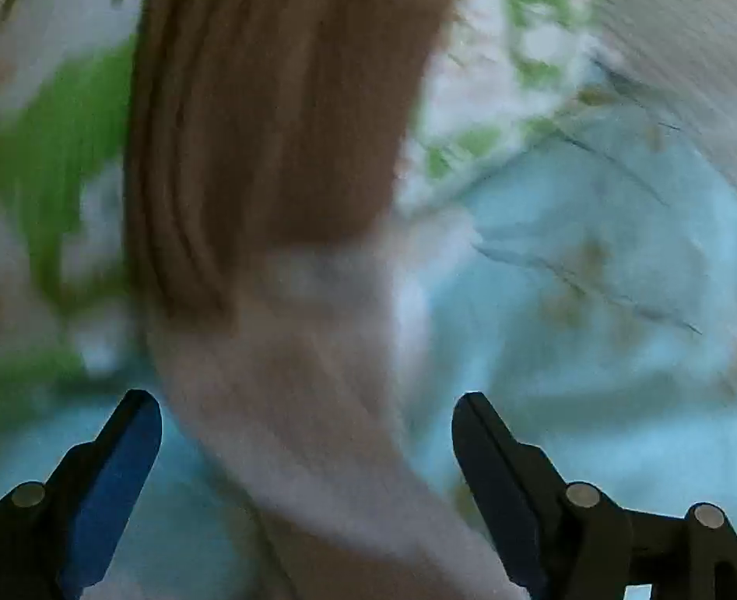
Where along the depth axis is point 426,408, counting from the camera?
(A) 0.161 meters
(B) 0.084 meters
A
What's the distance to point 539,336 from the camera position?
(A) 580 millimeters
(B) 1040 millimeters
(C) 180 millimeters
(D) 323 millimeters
C
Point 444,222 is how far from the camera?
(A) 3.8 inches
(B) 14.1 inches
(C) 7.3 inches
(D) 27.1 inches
C
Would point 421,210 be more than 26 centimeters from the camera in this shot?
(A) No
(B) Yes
A
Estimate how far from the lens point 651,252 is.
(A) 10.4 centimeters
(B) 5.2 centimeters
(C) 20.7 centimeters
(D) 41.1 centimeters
C
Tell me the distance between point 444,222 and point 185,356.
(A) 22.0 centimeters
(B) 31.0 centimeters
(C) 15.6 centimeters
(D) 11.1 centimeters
D
